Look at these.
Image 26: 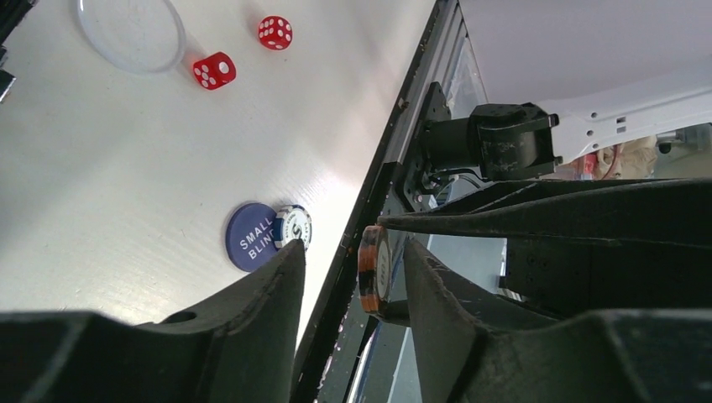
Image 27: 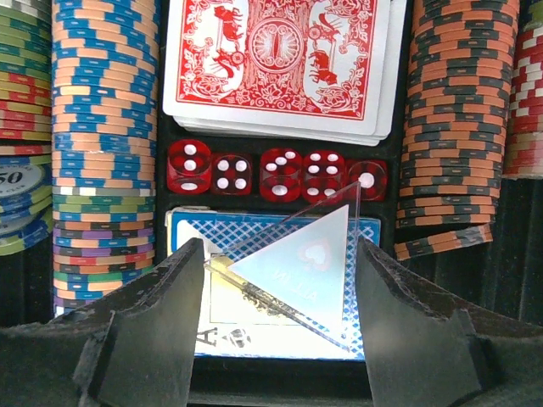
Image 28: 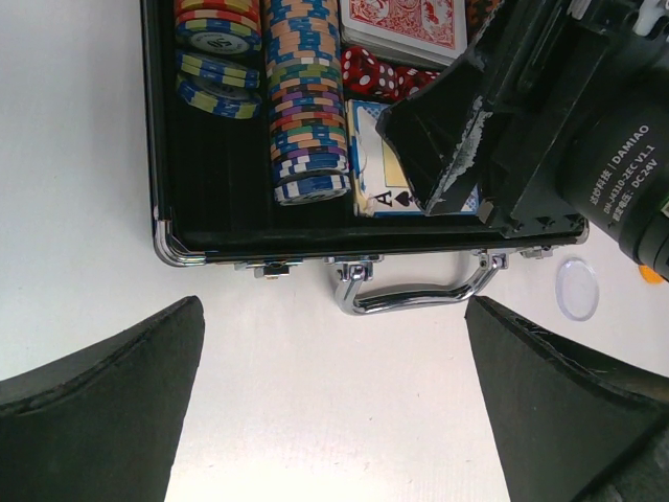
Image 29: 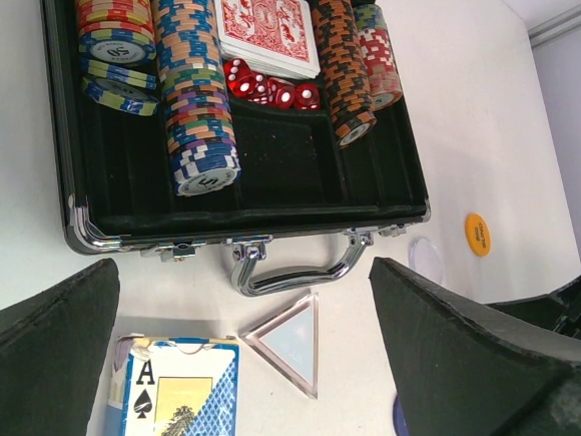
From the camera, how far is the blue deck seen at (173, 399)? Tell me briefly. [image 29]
8.1 in from the camera.
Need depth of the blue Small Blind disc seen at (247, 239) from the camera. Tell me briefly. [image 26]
Looks like 9.5 in.
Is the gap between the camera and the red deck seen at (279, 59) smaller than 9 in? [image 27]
yes
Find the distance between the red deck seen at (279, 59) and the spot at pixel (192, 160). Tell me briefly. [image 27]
2.1 in
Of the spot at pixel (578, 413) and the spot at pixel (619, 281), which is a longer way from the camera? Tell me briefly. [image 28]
The spot at pixel (619, 281).
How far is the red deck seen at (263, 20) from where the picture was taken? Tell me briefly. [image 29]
Approximately 11.9 in.
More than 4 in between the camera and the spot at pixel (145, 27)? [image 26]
yes
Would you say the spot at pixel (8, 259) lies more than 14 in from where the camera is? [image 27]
no
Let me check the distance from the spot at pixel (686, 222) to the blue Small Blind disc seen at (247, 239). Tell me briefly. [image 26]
I'd say 8.7 in.
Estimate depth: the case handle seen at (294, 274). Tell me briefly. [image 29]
12.0 in, roughly.
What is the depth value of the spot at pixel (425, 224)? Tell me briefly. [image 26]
Approximately 6.2 in.
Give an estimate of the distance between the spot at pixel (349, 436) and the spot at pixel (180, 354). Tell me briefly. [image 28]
Around 6.6 in, point to point.
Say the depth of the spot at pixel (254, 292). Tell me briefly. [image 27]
About 6.1 in.
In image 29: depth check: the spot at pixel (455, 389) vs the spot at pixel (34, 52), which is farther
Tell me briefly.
The spot at pixel (34, 52), I'd say.
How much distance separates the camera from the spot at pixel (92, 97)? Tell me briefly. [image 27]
5.3 in, roughly.
